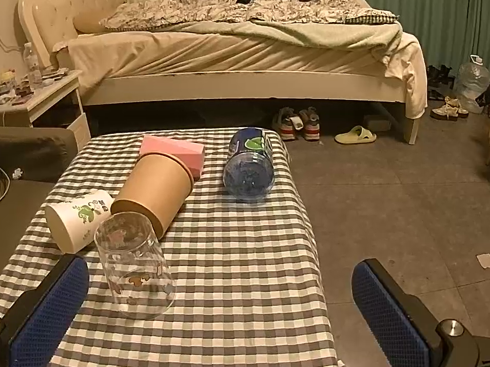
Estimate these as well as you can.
Question: Taking the brown paper cup at column 158, row 184 as the reference point, is the white paper cup at column 75, row 219 to the right or to the left in the picture?
Answer: Left.

Question: camera frame: the location of the brown paper cup at column 158, row 184 relative to the pink box at column 189, row 152, as left/right, up/down, forward/back distances?
Answer: 2.7 cm to the left, 4.3 cm down, 10.5 cm back.

Question: Going by the photo, to move the brown paper cup at column 158, row 184 to where the blue bottle at column 249, row 168 is, would you go right or left?
Answer: Right.

Question: width of the blue bottle at column 249, row 168 more than 10 cm? Return a boolean.
Answer: False

